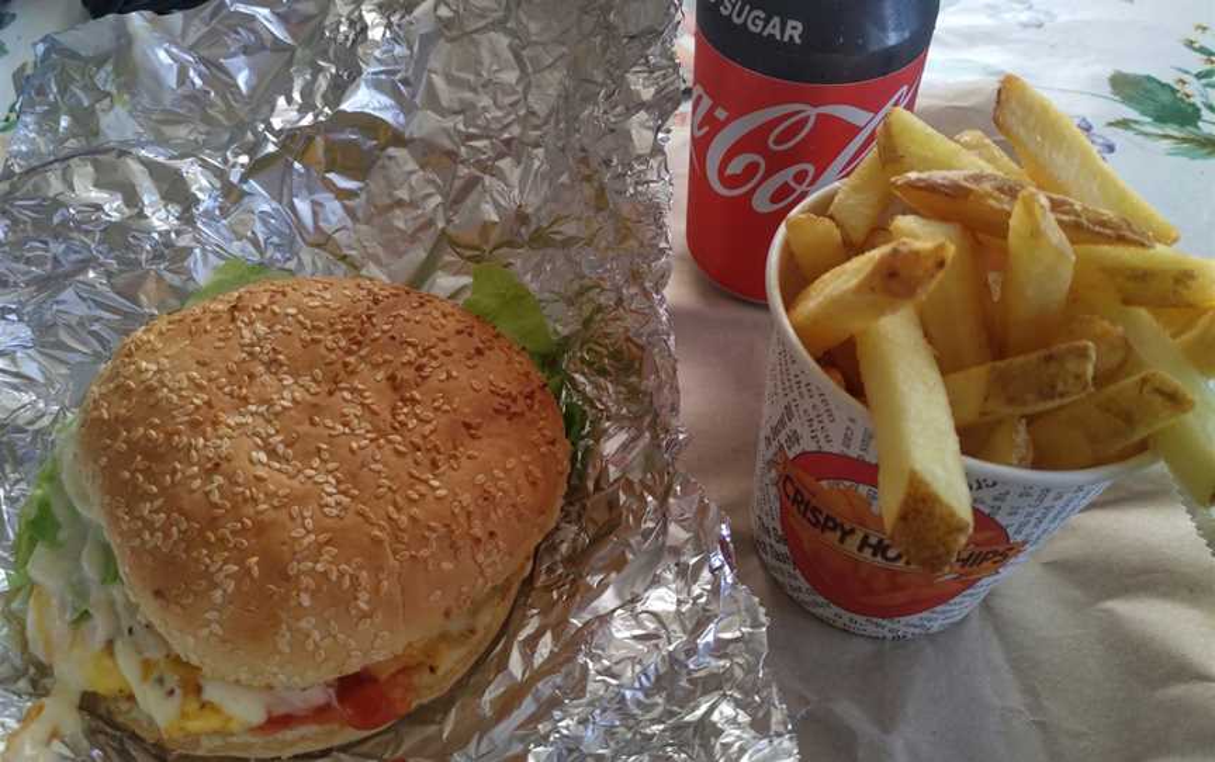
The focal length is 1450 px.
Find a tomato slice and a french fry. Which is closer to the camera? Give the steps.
Tomato slice: at (356, 703), depth ≈ 36.8 cm
French fry: at (997, 207), depth ≈ 32.1 cm
Compare the depths: 32.1 < 36.8
Closer: french fry
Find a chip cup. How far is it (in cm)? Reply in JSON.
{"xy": [845, 496], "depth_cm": 35.8}
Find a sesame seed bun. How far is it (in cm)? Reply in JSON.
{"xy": [317, 473], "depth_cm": 36.5}
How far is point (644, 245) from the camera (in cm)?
43.8
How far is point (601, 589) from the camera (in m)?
0.393
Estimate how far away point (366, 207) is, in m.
0.475
